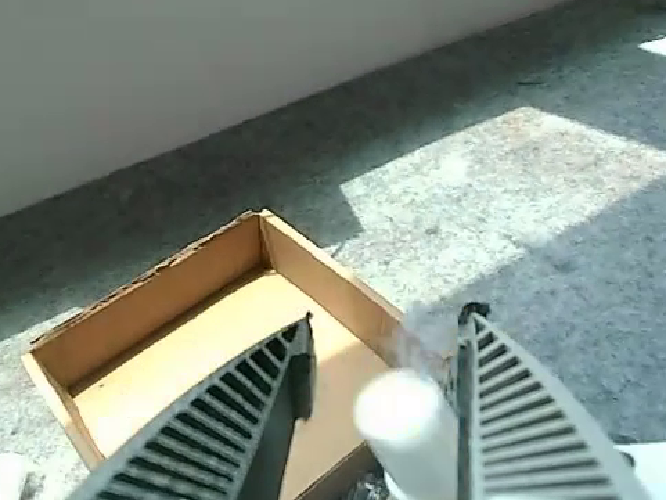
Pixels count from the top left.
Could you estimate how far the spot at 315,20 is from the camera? 495 mm
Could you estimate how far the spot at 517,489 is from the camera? 84 mm
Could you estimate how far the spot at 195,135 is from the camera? 500 mm
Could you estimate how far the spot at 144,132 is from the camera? 475 mm
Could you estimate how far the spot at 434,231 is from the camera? 411 mm
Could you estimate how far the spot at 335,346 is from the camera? 351 mm
